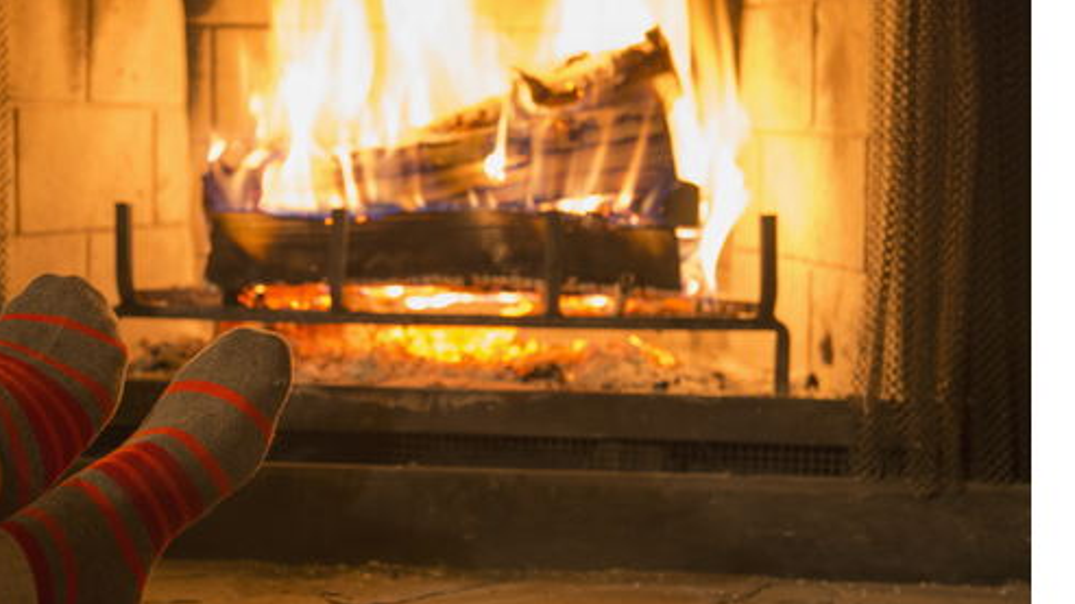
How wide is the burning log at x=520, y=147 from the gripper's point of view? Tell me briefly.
The burning log at x=520, y=147: about 0.12 m.
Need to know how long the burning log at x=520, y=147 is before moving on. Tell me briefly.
Looks like 0.42 m.
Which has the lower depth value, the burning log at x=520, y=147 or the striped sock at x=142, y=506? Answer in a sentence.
The striped sock is closer.
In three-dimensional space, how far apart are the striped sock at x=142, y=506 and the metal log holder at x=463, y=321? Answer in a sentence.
I get 0.48 m.
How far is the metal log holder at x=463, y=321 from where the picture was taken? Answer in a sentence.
It's 1.41 m away.
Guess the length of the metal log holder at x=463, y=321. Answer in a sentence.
It comes to about 0.56 m.
